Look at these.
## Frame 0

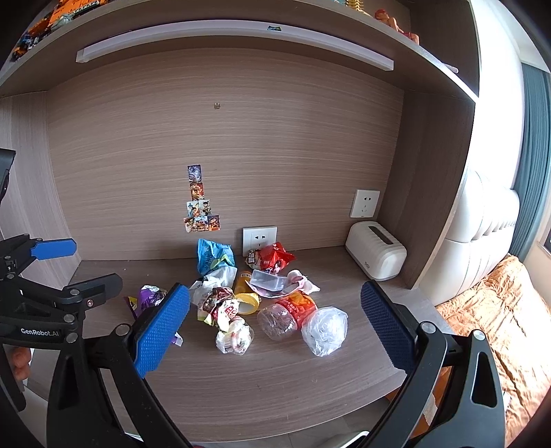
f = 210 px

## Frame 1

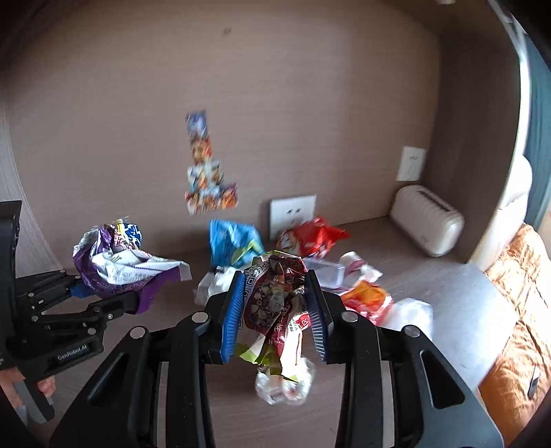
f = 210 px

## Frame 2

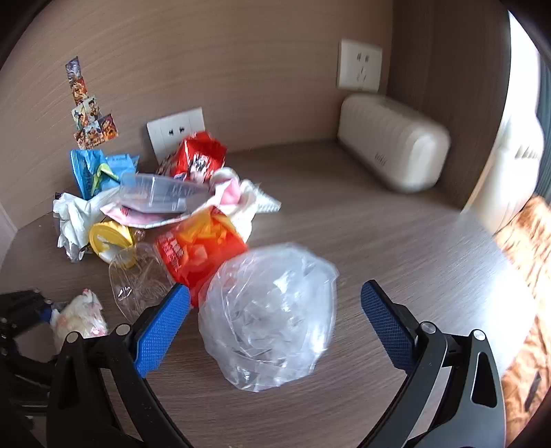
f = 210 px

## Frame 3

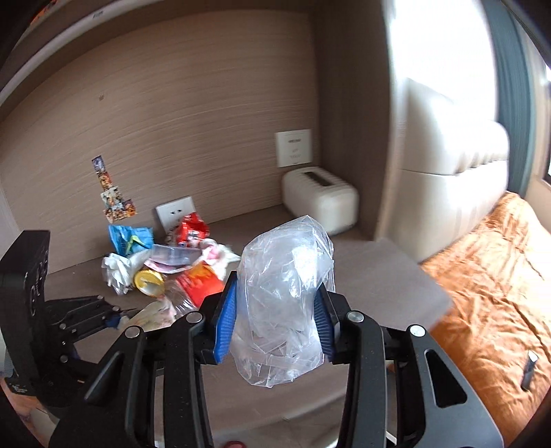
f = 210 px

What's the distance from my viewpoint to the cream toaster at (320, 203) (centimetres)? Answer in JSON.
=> {"estimate_cm": 37.6}
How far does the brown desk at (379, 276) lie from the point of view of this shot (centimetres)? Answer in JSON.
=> {"estimate_cm": 32.2}
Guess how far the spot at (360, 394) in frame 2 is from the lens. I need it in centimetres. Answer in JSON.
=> {"estimate_cm": 10.0}
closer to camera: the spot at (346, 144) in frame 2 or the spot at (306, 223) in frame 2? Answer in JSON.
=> {"estimate": "spot at (306, 223) in frame 2"}
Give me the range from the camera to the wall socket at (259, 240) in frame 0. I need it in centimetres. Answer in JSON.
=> {"estimate_cm": 53.0}
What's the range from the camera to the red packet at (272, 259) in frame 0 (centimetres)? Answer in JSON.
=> {"estimate_cm": 47.4}
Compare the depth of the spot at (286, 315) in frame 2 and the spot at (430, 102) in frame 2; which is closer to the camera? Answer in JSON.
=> {"estimate": "spot at (286, 315) in frame 2"}
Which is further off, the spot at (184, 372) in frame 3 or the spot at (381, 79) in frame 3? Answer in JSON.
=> {"estimate": "spot at (381, 79) in frame 3"}
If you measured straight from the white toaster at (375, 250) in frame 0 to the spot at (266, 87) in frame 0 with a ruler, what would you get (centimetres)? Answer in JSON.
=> {"estimate_cm": 44.3}
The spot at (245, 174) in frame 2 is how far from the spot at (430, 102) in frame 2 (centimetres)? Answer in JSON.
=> {"estimate_cm": 30.6}
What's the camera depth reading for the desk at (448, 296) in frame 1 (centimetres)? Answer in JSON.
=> {"estimate_cm": 27.4}
